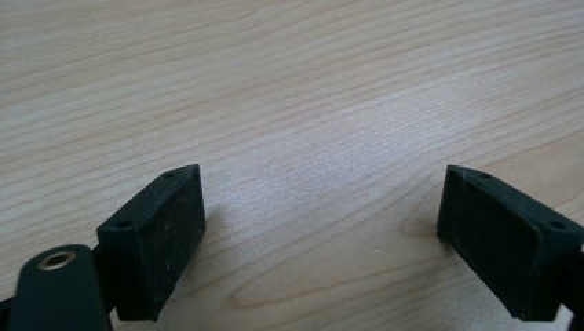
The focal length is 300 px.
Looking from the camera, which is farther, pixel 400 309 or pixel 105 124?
pixel 105 124

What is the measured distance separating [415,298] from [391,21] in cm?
13.3

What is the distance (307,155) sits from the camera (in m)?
0.119

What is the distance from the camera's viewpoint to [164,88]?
0.134 m

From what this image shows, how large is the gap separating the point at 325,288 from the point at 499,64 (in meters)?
0.132

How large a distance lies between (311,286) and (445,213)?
0.158 feet

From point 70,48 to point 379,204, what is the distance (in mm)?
161

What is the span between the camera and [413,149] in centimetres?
12.0

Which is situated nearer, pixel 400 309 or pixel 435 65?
pixel 400 309

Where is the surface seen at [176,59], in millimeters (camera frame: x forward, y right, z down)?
(142, -55, -50)

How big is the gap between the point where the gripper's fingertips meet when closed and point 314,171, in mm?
6

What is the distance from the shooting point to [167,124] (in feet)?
0.410

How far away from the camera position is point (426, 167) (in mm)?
116

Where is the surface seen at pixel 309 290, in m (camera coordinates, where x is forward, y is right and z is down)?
(0.096, 0.005, 0.040)

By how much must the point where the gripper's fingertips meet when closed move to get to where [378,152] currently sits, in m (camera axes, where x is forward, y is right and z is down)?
(0.006, 0.025, -0.013)

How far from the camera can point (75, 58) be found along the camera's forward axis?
14.2 centimetres

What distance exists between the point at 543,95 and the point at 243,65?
13.6 cm

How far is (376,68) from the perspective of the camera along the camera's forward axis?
0.458ft

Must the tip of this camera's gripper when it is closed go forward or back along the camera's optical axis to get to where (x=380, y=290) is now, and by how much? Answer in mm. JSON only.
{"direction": "back", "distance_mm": 18}

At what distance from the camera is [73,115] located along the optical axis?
12.7cm

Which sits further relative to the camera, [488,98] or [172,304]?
[488,98]

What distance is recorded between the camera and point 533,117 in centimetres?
12.7

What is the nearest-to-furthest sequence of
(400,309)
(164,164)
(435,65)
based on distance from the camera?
(400,309) → (164,164) → (435,65)

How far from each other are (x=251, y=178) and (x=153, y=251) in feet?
0.173

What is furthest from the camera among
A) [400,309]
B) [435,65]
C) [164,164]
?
[435,65]

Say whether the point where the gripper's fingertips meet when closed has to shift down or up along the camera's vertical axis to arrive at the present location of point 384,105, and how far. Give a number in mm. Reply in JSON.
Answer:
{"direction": "up", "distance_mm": 34}

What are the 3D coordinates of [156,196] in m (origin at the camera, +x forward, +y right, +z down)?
(0.071, -0.032, 0.007)
